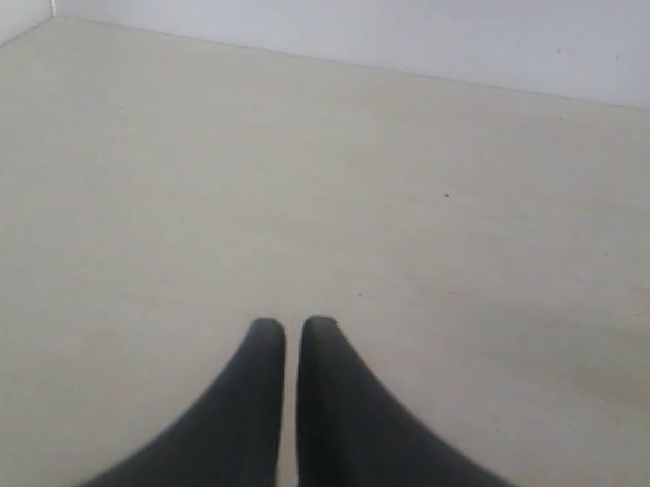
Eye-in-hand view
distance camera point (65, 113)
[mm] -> Roughly 537 mm
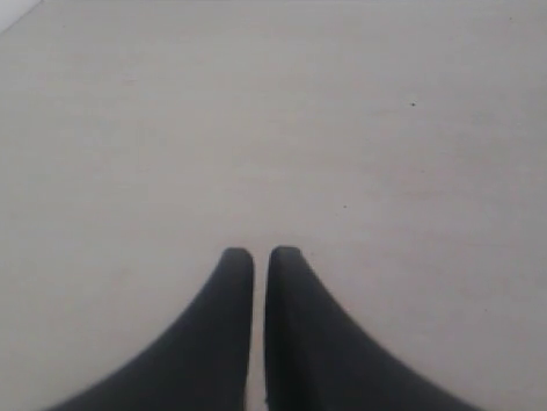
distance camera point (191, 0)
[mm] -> Roughly 687 mm
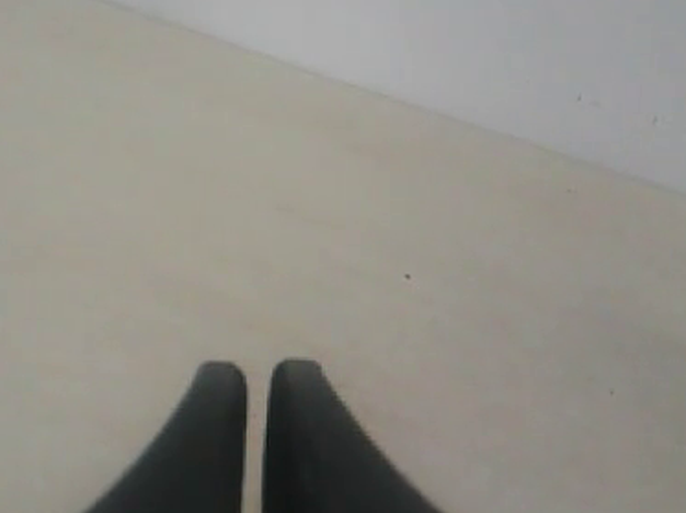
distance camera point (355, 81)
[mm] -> Roughly 684 mm
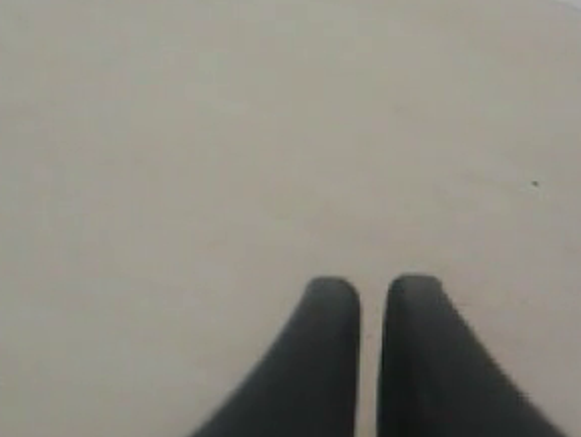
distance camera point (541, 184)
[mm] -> Roughly 484 mm
